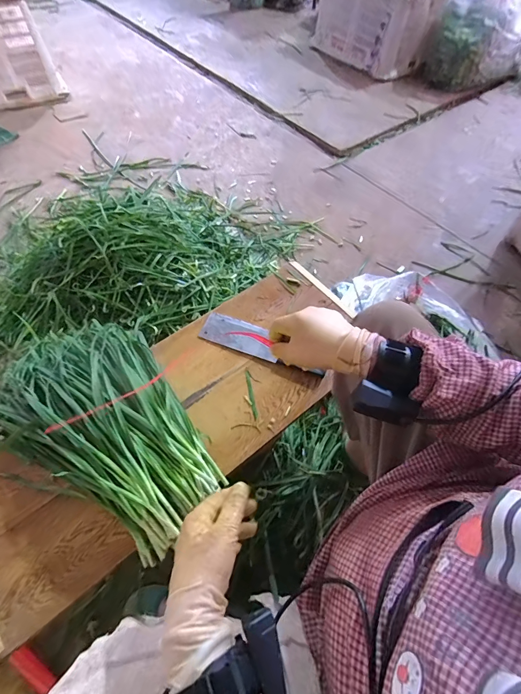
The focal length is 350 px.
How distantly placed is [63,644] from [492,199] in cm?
195.7

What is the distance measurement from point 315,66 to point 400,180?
127.9cm

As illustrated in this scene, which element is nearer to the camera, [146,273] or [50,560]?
[50,560]

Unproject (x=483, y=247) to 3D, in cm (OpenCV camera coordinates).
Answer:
(82.8, -36.8, 131.5)

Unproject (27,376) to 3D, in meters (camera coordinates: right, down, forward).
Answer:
(-0.414, 0.053, 0.628)

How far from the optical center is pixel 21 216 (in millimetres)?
1261

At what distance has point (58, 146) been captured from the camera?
1542 millimetres

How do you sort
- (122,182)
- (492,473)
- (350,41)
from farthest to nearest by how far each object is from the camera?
(350,41) → (122,182) → (492,473)

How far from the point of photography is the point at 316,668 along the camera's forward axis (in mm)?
354

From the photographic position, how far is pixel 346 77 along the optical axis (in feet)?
7.25

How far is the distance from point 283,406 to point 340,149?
152.8cm

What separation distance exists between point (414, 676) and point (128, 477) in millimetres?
419

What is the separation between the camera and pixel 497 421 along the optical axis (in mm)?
375

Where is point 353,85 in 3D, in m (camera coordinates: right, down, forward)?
(0.574, -1.611, 2.182)

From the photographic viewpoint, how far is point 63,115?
65.80 inches

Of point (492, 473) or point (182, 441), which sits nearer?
point (492, 473)

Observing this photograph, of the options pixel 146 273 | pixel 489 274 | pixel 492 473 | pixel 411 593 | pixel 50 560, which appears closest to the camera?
pixel 411 593

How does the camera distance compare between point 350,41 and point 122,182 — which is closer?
point 122,182

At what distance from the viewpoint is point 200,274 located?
3.407 ft

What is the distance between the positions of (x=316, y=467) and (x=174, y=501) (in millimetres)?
402

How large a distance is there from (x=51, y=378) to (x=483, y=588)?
652mm

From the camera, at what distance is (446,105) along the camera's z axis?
6.711 feet

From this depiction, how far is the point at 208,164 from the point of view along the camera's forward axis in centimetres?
151.8
